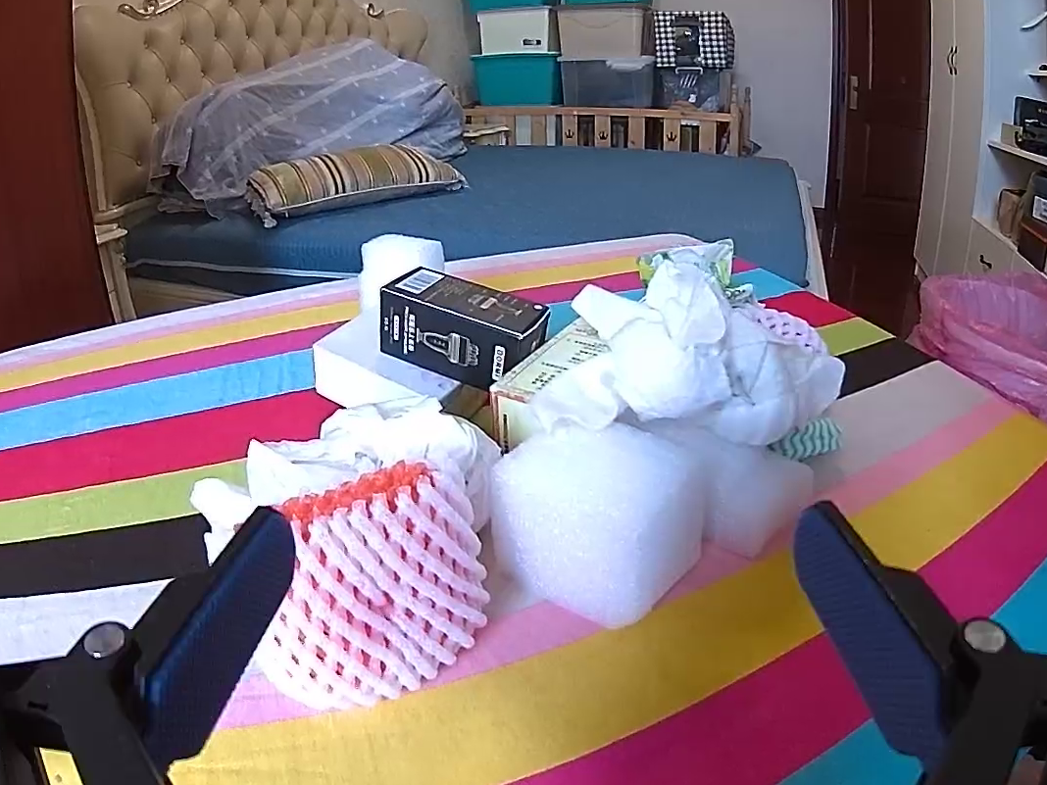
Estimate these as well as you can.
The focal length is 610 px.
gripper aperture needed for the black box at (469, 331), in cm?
5.2
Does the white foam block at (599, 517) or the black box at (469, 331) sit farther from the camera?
black box
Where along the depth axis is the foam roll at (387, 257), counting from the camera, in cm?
38.7
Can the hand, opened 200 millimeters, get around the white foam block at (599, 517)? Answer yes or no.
Yes
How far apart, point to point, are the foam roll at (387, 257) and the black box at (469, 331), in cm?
11.9
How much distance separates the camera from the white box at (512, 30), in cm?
342.2
